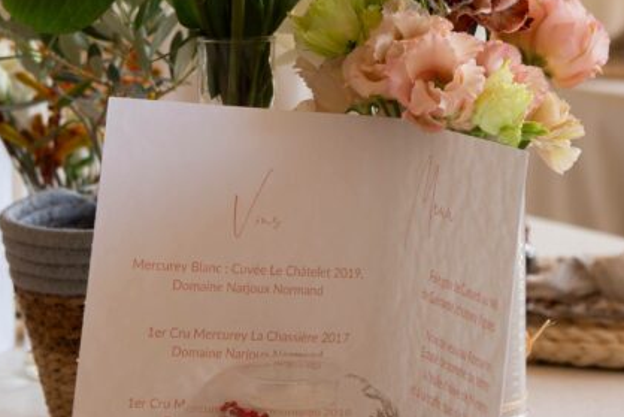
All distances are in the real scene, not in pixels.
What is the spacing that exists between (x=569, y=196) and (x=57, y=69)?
80.5 inches

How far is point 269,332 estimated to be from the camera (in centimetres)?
82

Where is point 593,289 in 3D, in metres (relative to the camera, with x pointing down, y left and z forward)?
(0.07, -0.23, 1.30)

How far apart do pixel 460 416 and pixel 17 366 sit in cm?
56

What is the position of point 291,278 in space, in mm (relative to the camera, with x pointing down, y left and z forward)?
(37, 11, 821)

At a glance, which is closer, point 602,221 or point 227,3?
point 227,3

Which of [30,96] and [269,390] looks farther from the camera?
[30,96]

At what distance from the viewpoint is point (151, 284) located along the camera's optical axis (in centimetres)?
81

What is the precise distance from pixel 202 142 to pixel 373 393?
0.16m

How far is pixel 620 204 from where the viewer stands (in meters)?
2.77

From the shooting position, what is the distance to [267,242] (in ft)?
2.69

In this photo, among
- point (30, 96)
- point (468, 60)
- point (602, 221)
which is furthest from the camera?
point (602, 221)

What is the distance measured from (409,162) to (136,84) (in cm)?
26

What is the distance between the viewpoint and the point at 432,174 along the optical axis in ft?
2.60

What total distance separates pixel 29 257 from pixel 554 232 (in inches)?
30.8

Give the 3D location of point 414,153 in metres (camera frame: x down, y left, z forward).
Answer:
(-0.03, -0.05, 0.81)

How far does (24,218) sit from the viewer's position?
103cm

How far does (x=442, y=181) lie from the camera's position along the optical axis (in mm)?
783

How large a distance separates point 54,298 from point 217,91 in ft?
0.69

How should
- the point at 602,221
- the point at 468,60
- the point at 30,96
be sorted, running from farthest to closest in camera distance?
the point at 602,221 → the point at 30,96 → the point at 468,60

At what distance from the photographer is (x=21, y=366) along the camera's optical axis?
122 cm

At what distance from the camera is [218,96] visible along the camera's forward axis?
0.86 meters

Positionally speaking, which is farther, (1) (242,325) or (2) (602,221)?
(2) (602,221)
